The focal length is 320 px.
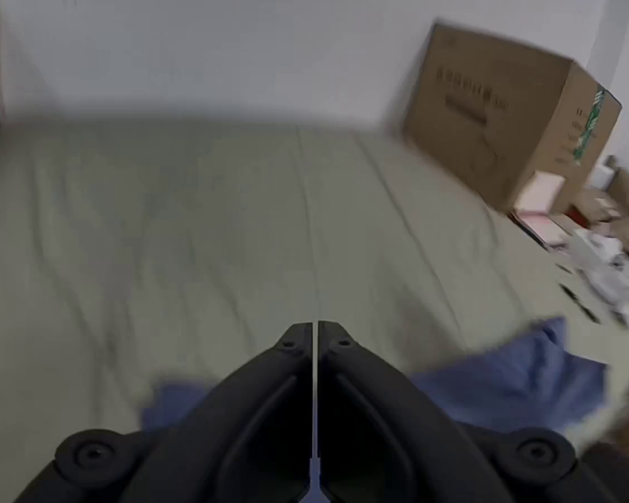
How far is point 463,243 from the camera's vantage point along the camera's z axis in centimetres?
61.5

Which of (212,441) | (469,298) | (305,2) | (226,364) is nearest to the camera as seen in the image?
(212,441)

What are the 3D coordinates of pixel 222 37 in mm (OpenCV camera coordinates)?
(-281, -631, 778)

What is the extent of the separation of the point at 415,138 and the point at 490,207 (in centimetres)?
41.2

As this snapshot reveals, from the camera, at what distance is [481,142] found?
83.6 centimetres

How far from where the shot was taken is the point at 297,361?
89 mm

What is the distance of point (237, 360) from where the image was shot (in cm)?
30.1

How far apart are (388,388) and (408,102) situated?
1256 millimetres

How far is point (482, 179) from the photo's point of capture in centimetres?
84.7

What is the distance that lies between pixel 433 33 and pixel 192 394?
125.7cm

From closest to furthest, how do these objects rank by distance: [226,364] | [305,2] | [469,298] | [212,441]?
[212,441]
[226,364]
[469,298]
[305,2]

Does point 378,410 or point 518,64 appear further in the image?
point 518,64

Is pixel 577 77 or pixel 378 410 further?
pixel 577 77

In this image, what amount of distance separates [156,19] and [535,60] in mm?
1095

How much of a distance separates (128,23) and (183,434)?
1022 millimetres

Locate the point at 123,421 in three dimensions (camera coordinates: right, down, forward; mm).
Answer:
(-158, 152, 218)

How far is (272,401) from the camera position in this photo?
0.076 meters

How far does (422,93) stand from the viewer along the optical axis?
1015mm

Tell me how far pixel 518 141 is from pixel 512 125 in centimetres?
5.0

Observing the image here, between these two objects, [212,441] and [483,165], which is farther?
[483,165]

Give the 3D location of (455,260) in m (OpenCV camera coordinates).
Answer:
(0.262, 0.023, 0.563)

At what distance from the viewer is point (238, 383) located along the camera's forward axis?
7.9 cm

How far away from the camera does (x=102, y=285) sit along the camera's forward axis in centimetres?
29.4
